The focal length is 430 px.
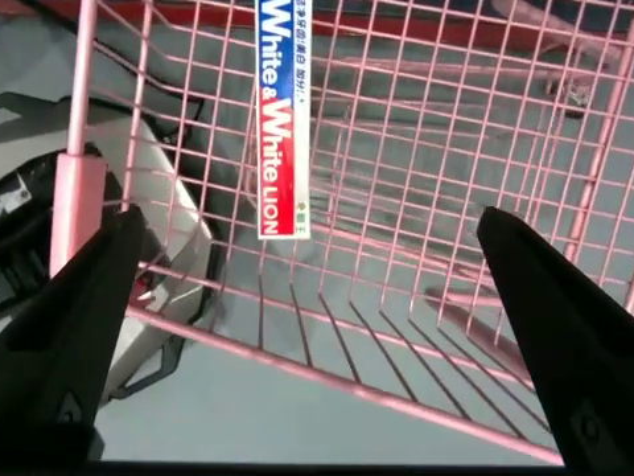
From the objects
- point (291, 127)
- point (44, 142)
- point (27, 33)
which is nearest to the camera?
point (291, 127)

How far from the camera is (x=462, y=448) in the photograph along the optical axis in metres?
0.933

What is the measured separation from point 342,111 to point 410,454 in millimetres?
740

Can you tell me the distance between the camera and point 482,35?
2.754ft

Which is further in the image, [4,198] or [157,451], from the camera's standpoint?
[157,451]

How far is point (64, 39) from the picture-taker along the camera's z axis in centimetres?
85.1

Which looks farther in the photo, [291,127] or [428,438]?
[428,438]

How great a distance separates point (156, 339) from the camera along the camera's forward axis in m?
0.735

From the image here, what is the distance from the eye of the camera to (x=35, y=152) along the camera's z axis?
666 millimetres

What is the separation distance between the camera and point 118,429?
0.958 m

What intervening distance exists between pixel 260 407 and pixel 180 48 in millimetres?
789

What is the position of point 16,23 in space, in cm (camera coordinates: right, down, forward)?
(-63.7, -45.7, 84.8)

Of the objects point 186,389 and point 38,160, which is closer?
point 38,160

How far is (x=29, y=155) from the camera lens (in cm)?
66.8

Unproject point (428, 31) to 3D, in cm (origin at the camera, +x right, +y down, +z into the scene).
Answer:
(20.7, -38.7, 82.7)

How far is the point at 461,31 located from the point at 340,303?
583mm

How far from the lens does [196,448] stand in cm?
95.8

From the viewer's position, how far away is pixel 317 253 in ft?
2.993

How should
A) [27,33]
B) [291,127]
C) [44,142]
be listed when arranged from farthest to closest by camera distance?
1. [27,33]
2. [44,142]
3. [291,127]

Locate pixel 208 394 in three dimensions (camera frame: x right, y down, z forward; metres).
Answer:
(-0.243, 0.349, 0.936)

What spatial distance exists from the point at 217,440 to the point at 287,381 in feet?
0.715

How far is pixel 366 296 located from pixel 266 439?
39.1 centimetres

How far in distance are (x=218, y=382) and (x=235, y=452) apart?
0.561 feet
